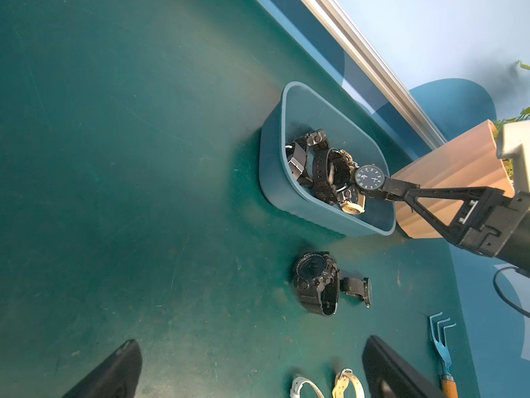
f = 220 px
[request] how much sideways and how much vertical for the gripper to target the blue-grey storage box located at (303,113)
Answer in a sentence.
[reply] The move is 0.075 meters right and 0.056 meters up.
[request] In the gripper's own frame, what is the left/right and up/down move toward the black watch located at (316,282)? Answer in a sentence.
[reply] The sideways and vertical offset from the gripper's axis to the black watch located at (316,282) is 0.072 meters right and 0.096 meters down.
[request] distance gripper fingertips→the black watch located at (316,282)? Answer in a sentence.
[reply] The gap is 0.174 meters.
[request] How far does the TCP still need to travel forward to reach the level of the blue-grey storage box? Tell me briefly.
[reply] Estimated 0.289 meters.
